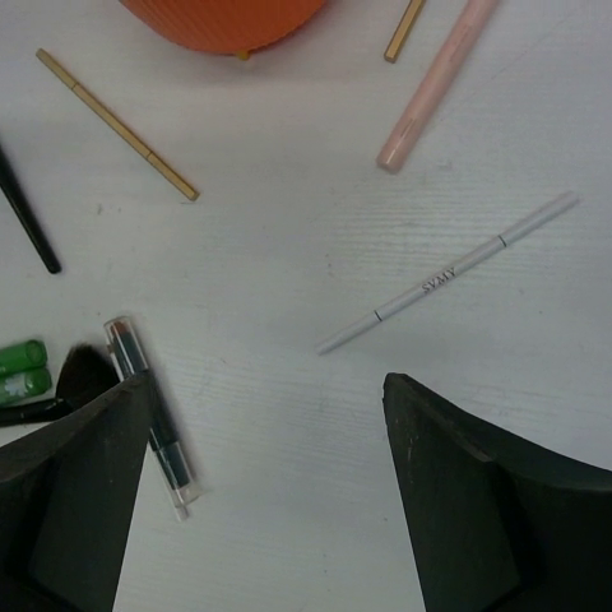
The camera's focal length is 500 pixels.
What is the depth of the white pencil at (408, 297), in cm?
25.5
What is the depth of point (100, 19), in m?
0.32
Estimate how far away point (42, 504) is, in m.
0.08
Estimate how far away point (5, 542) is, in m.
0.07
